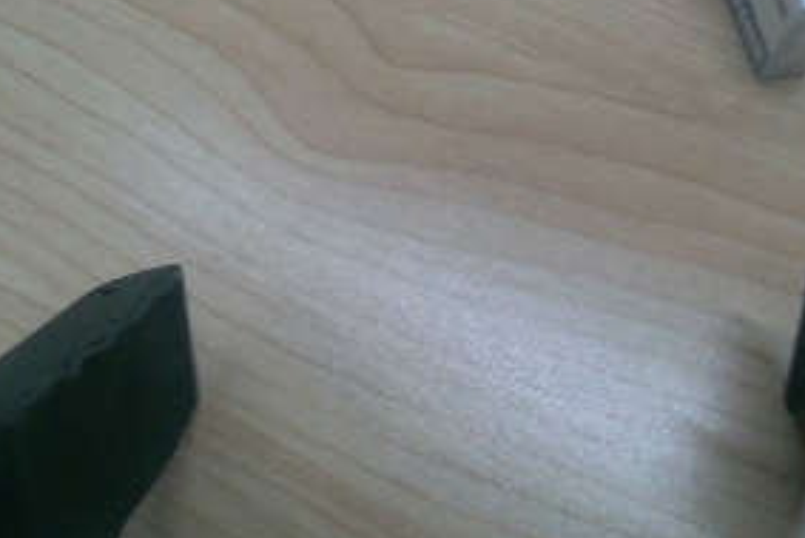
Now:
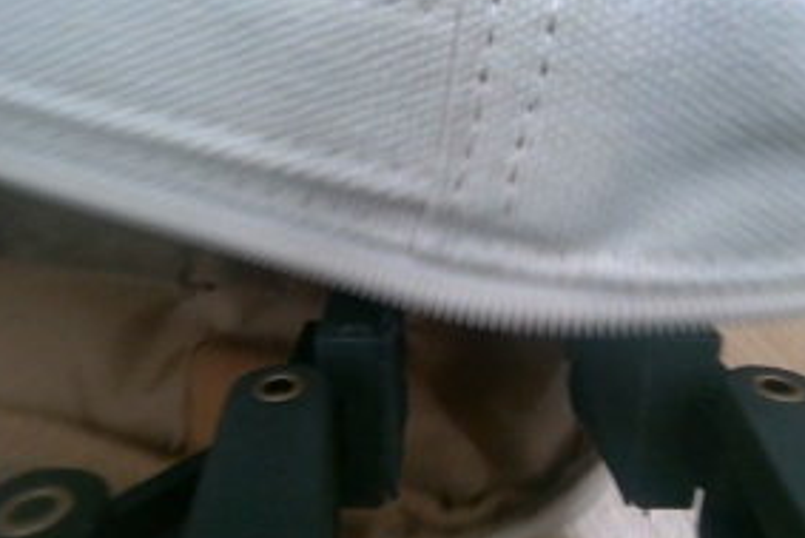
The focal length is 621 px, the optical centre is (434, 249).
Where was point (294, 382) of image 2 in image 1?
on the gripper
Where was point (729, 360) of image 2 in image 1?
out of view
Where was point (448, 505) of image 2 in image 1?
out of view
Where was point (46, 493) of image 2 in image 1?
on the gripper
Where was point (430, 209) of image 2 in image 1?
out of view
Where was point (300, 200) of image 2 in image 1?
out of view
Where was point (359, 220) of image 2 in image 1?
out of view
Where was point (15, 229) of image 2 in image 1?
out of view
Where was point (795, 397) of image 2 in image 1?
on the gripper
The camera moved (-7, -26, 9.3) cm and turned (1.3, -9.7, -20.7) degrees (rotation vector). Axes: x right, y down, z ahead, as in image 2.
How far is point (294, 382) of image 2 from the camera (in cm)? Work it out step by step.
Match in image 1: it moves with the camera, so can't triangulate
Depth ≈ 7.2 cm
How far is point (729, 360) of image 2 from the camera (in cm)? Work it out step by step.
Match in image 1: out of view, so can't triangulate
Depth ≈ 13.4 cm
